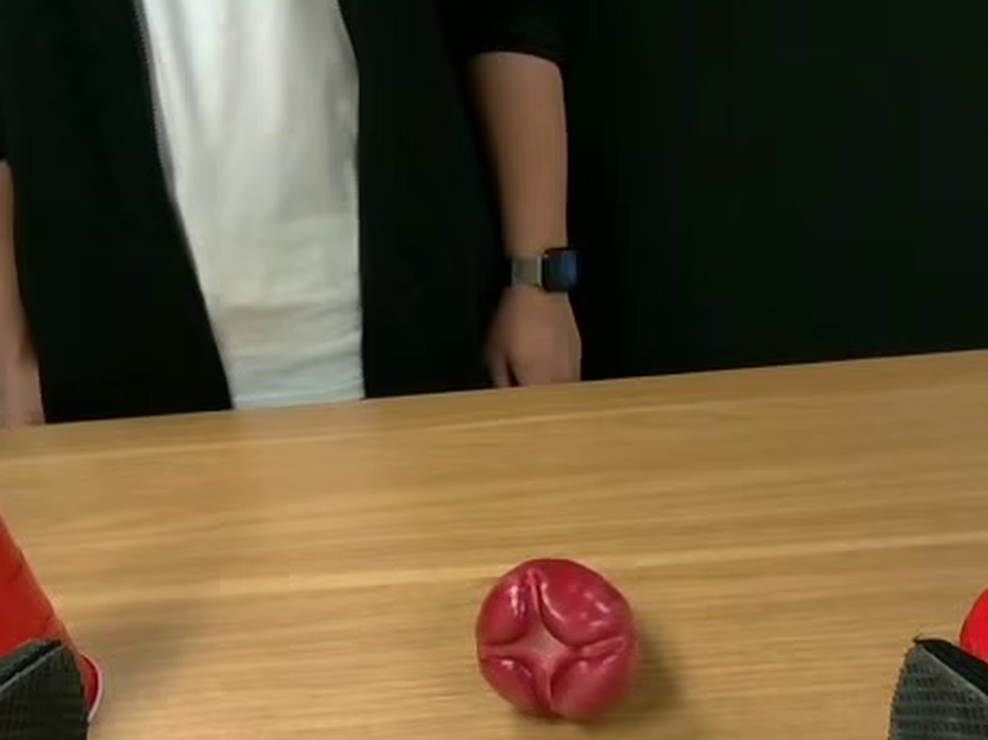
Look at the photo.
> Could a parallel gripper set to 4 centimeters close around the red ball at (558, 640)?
nope
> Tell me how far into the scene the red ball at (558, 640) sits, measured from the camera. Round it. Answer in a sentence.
Seen from the camera, the red ball at (558, 640) lies at a depth of 32 centimeters.
